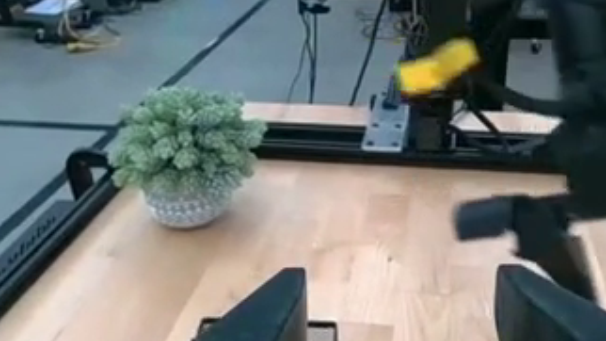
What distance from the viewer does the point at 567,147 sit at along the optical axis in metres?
0.254

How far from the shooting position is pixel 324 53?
3.783 meters

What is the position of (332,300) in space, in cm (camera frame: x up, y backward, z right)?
(-11.8, -54.9, 2.7)

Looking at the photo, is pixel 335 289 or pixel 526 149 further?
pixel 526 149

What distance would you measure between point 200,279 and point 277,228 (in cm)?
10.6

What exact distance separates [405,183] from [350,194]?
69 millimetres

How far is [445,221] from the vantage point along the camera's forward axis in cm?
65.1

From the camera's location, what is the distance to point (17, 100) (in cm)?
346.3

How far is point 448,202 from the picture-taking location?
0.681 m

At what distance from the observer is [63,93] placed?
3516 millimetres

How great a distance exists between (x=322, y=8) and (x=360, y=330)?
89.7 cm

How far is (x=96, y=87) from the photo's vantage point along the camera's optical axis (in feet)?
11.753

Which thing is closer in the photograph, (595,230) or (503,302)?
(503,302)

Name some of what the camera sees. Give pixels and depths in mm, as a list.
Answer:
- green spiky plant [183,157]: 598 mm

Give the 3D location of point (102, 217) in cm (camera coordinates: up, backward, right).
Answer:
(-5.3, -70.1, -22.4)

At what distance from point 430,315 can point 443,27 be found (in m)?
0.309

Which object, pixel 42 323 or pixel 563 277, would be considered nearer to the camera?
pixel 563 277

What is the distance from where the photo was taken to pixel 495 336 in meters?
0.495
